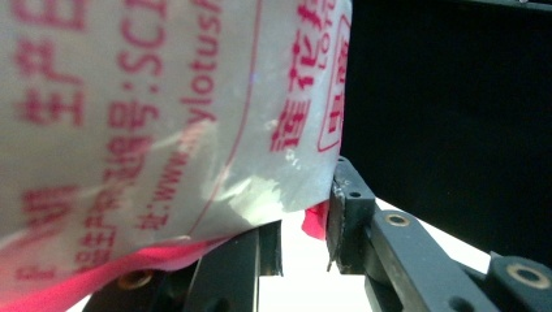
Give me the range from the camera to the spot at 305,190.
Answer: 7.4 cm
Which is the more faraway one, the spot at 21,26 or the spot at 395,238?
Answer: the spot at 395,238
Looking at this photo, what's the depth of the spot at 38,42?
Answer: 3.2 cm
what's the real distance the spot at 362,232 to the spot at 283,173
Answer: 3.1 cm
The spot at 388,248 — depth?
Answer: 6.4 cm
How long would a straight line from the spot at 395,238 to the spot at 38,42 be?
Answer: 7.2 cm
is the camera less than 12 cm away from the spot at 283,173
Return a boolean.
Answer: true
